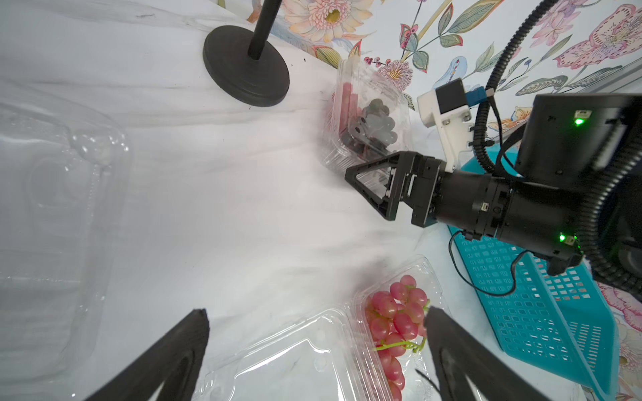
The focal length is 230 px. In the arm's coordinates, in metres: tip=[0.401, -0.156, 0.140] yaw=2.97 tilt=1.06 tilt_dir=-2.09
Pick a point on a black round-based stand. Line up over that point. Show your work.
Black round-based stand: pixel (246, 65)
Where the gripper would land: (240, 323)
Offset right in the picture ≈ -0.041 m (measured parallel to the ground, though from here the point appears right of the landing spot)
Offset up in the picture ≈ 0.262 m
Picture right, in the arm's axes = (cos(yaw), sin(yaw)) = (cos(2.97), sin(2.97)) = (-0.985, 0.171)
Picture up, in the arm's axes = (-sin(yaw), cos(yaw)) = (-0.171, -0.985)
Move = offset right × picture right + offset up × picture up = -0.041 × (-0.985, 0.171) + 0.262 × (-0.171, -0.985) = (-0.004, -0.265) m
Goal = tip + move = (0.401, -0.156) + (-0.004, -0.265) = (0.397, -0.421) m
Length of the move = √((-0.004)² + (-0.265)²) = 0.265 m
Lined up before moving (within 0.02 m)? 0.265 ≥ 0.02, so no
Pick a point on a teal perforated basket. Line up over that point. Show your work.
Teal perforated basket: pixel (553, 322)
Where the gripper would land: (240, 323)
Offset right in the picture ≈ 0.383 m
Offset up in the picture ≈ 0.000 m
Picture right, in the arm's axes = (cos(yaw), sin(yaw)) = (cos(2.97), sin(2.97)) = (-0.985, 0.171)
Picture up, in the arm's axes = (-sin(yaw), cos(yaw)) = (-0.171, -0.985)
Move = offset right × picture right + offset up × picture up = 0.383 × (-0.985, 0.171) + 0.000 × (-0.171, -0.985) = (-0.377, 0.065) m
Goal = tip + move = (0.401, -0.156) + (-0.377, 0.065) = (0.024, -0.091) m
Length of the move = √((-0.377)² + 0.065²) = 0.383 m
Lined up before moving (within 0.02 m)? 0.383 ≥ 0.02, so no
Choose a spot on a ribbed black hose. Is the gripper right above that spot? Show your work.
Ribbed black hose: pixel (485, 107)
Where the gripper would land: (240, 323)
Offset right in the picture ≈ 0.157 m
Offset up in the picture ≈ 0.168 m
Picture right, in the arm's axes = (cos(yaw), sin(yaw)) = (cos(2.97), sin(2.97)) = (-0.985, 0.171)
Picture up, in the arm's axes = (-sin(yaw), cos(yaw)) = (-0.171, -0.985)
Move = offset right × picture right + offset up × picture up = 0.157 × (-0.985, 0.171) + 0.168 × (-0.171, -0.985) = (-0.183, -0.139) m
Goal = tip + move = (0.401, -0.156) + (-0.183, -0.139) = (0.218, -0.295) m
Length of the move = √((-0.183)² + (-0.139)²) = 0.230 m
Lined up (within 0.02 m)? 0.230 ≥ 0.02, so no
